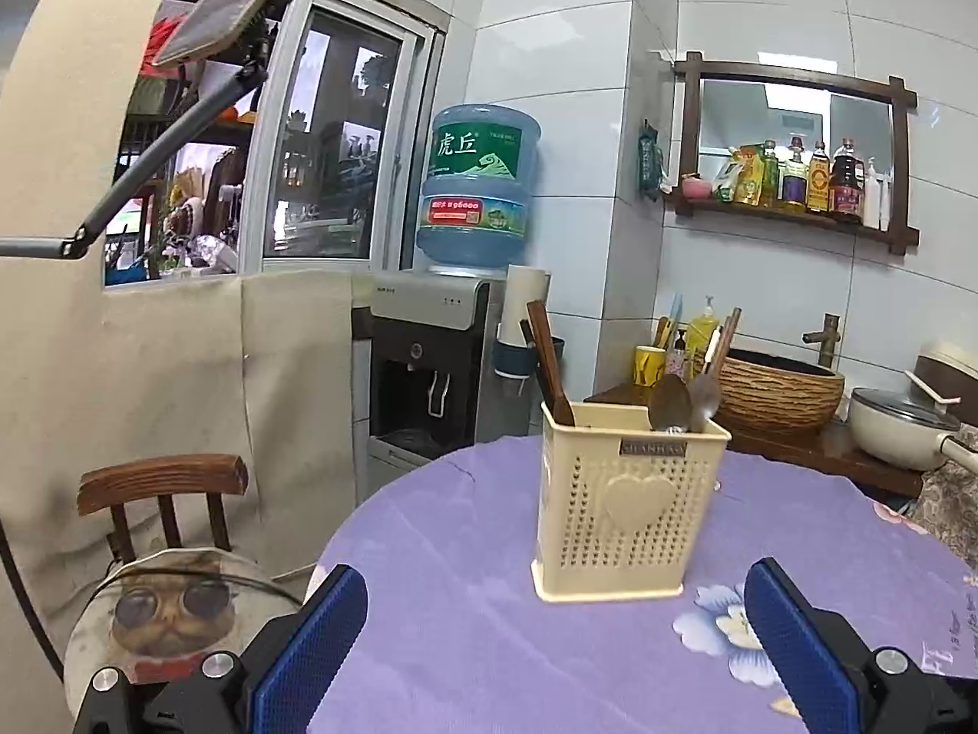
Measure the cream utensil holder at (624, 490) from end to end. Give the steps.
Real span ≈ 16.7 cm
Edges: (624, 598), (637, 406)
Span in the image = √((637 - 624)² + (598 - 406)²) = 192 px
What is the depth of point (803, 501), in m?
0.612
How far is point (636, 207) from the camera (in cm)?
113.1
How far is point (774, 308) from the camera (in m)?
1.245
